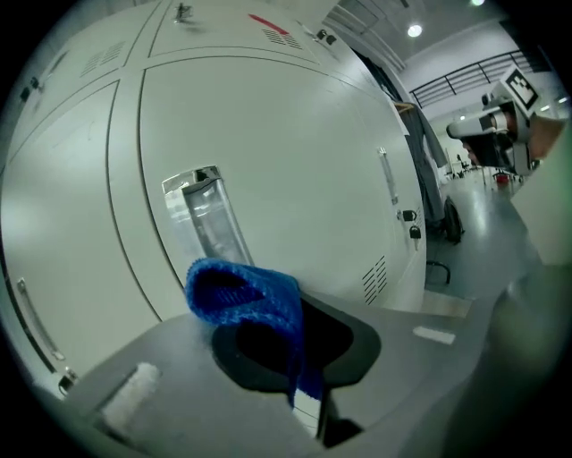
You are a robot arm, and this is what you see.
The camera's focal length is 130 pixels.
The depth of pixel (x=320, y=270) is 0.13 m.
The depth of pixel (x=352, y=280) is 0.15 m.
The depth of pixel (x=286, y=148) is 0.11 m.
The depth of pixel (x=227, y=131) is 0.09 m.
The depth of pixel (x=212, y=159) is 0.09 m.
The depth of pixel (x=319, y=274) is 0.13 m.
